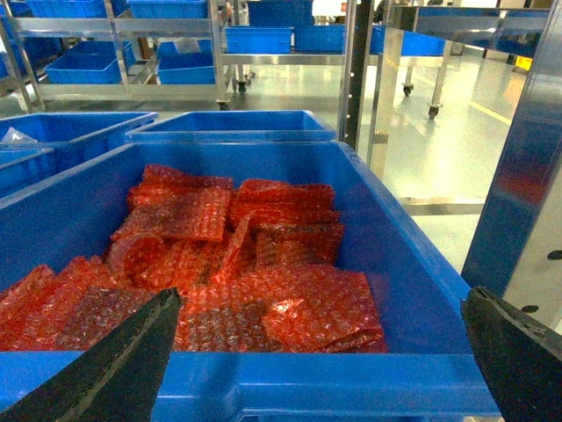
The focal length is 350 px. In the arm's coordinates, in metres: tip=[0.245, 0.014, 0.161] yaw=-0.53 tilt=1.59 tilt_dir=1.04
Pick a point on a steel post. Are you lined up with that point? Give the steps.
Steel post: pixel (526, 177)
Spot straight below the gripper: (311, 402)
Offset right in the image ≈ 0.137 m
Offset up in the image ≈ 0.126 m
Image right, in the arm's axes = (cos(yaw), sin(yaw)) = (cos(-0.53), sin(-0.53)) = (0.863, -0.506)
Image up, in the arm's axes = (-sin(yaw), cos(yaw)) = (0.506, 0.863)
Move = offset right × image right + offset up × image up = 0.137 × (0.863, -0.506) + 0.126 × (0.506, 0.863) = (0.182, 0.039) m
Goal = tip + move = (0.245, 0.014) + (0.182, 0.039) = (0.427, 0.053) m
Length of the move = √(0.182² + 0.039²) = 0.186 m
Lined up (within 0.02 m)? 0.186 ≥ 0.02, so no
